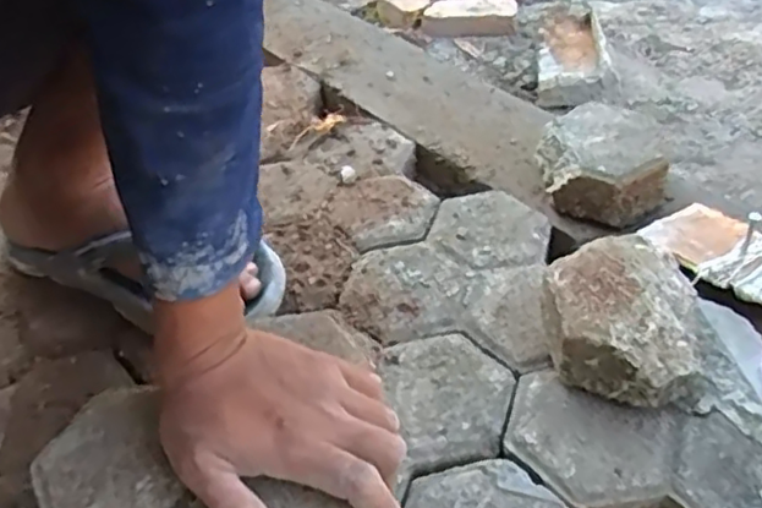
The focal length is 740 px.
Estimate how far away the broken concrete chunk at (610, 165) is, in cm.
64.8
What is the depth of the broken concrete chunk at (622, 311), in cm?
49.6
